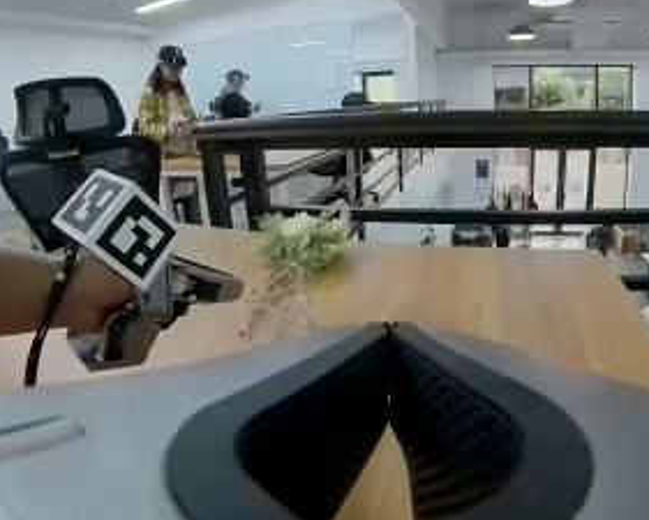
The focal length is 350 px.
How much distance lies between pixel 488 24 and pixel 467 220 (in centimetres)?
624.6

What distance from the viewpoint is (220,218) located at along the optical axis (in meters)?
1.041

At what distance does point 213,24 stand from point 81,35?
2.195 metres

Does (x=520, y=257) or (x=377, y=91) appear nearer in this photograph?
(x=520, y=257)

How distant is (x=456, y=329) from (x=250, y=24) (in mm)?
6142

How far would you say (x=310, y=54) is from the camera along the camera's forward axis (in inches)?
191.00

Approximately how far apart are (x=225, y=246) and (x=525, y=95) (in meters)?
6.391

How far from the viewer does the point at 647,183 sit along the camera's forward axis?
5016 mm

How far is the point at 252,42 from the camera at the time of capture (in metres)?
4.948

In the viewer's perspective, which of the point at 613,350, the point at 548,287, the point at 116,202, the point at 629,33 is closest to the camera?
the point at 116,202

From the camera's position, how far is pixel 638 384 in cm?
29.5

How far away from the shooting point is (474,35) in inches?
198.08

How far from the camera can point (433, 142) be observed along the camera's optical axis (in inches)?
27.28

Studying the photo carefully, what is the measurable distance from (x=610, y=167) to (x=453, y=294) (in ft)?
24.154

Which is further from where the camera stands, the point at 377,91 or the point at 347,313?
the point at 377,91

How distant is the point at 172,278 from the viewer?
336mm

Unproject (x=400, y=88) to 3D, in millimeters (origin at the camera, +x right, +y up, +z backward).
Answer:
(1119, 2594, -4810)

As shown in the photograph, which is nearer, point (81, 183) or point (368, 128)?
point (368, 128)

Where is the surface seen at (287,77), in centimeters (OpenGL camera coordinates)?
(-67.7, 281.8, -505.5)

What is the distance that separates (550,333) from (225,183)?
906 mm

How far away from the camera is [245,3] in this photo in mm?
4857

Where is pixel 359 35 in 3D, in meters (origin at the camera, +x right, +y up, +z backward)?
(0.431, 3.424, -4.646)

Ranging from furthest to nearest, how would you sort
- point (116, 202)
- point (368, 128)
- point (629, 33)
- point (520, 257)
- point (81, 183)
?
point (629, 33) > point (81, 183) > point (368, 128) > point (520, 257) > point (116, 202)
